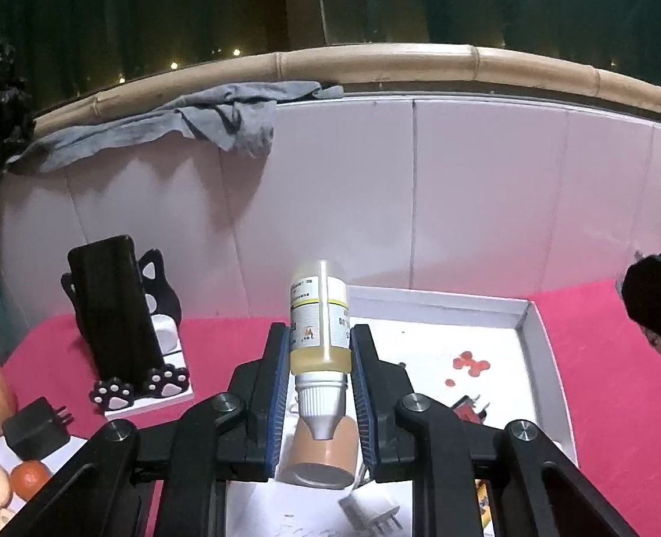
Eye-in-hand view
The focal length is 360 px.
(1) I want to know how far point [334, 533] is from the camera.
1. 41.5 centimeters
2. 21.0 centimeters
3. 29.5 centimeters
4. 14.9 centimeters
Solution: 2
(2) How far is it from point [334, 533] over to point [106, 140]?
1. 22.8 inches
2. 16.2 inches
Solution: 2
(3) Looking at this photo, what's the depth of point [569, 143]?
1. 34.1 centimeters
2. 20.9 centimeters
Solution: 1
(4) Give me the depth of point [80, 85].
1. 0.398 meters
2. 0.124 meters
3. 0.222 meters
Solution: 1
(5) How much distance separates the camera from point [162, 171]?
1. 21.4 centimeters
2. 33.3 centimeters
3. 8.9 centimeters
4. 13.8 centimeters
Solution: 2
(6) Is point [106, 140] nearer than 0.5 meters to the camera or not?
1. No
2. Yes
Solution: 2
